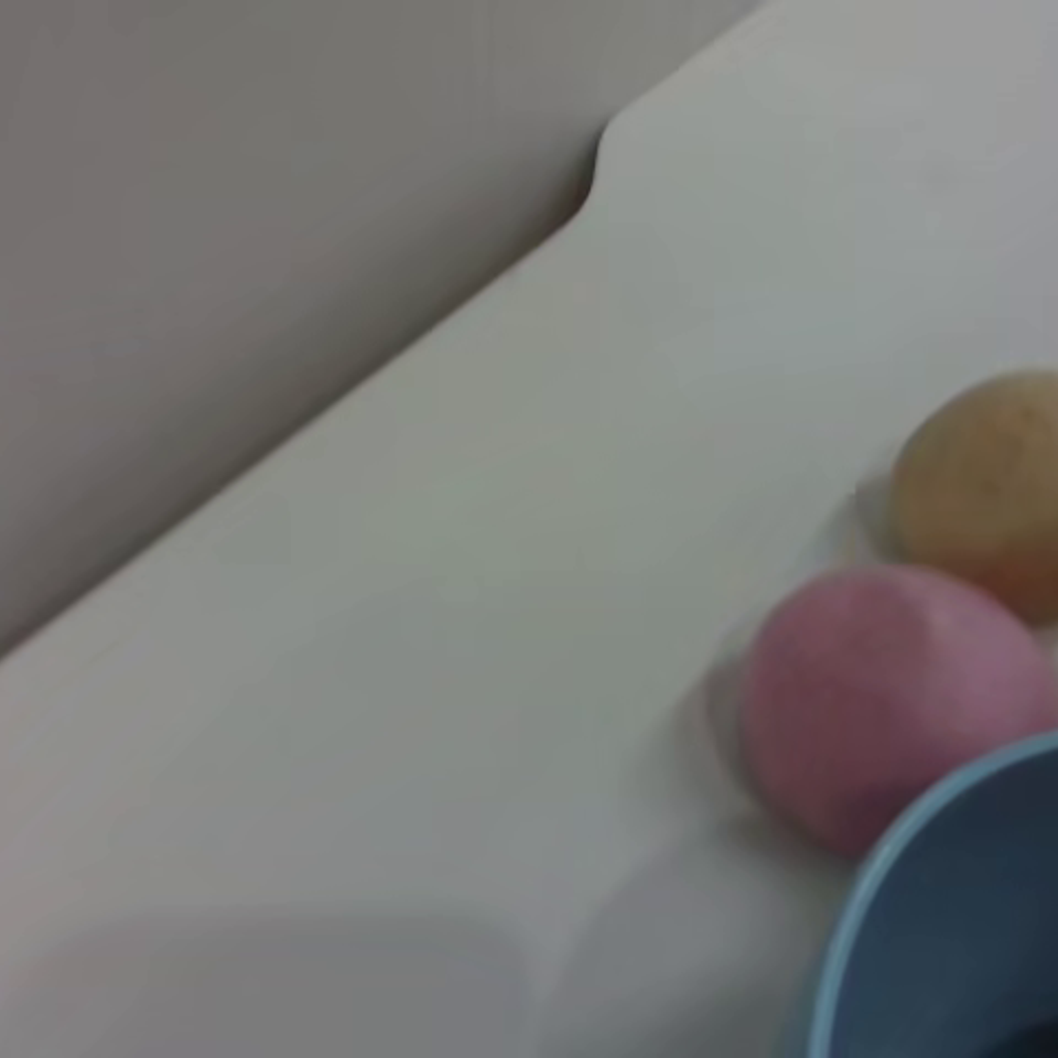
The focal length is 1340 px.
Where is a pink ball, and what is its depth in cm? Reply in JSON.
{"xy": [889, 673], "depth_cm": 26.5}
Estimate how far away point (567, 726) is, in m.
0.310
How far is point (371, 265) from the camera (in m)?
0.397
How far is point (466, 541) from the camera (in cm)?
34.5
